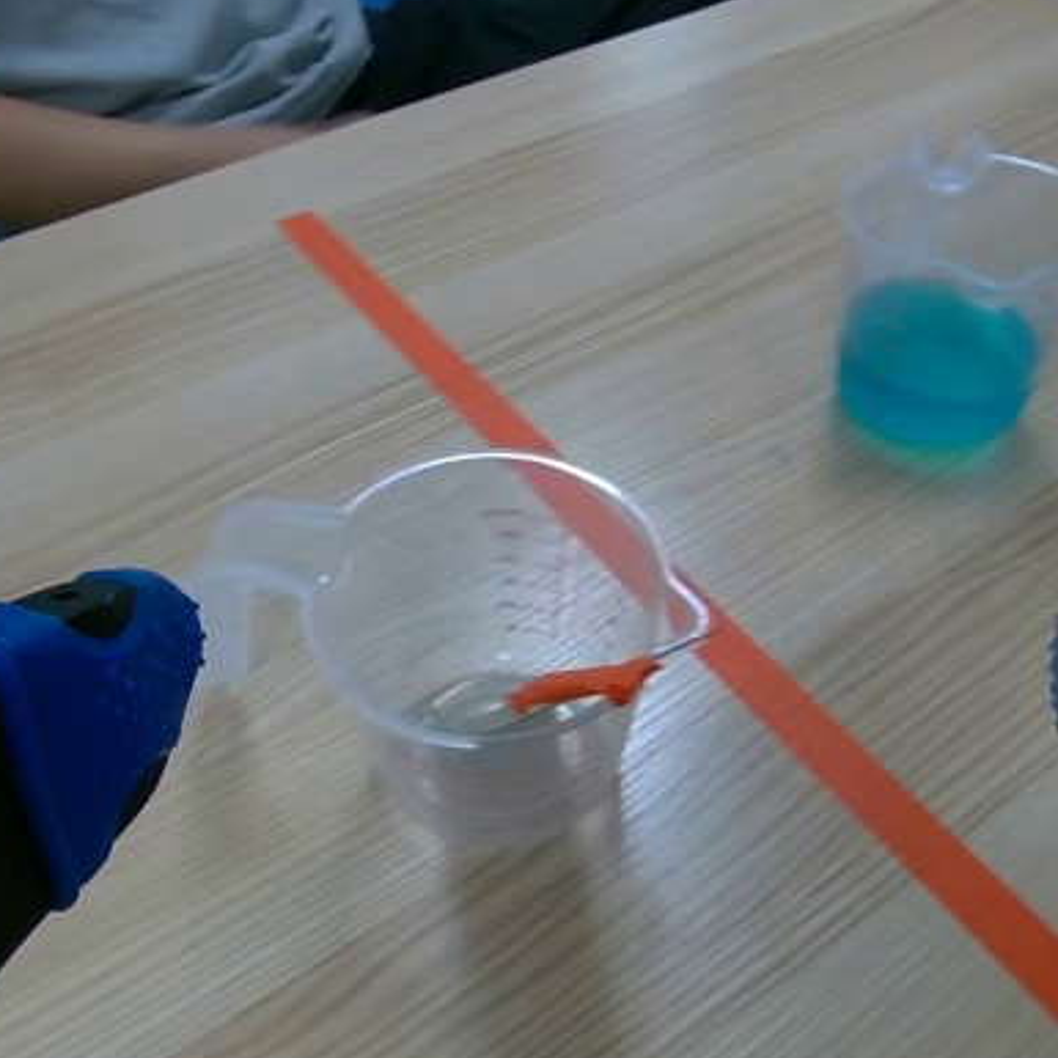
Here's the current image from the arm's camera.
Question: Is less or more of the blue-liquid cup found on the photo's left half than on its right half?
Answer: less

Question: Sorting the image centre and the blue-liquid cup by x ascending, which comes first, the centre or the object?
Answer: the centre

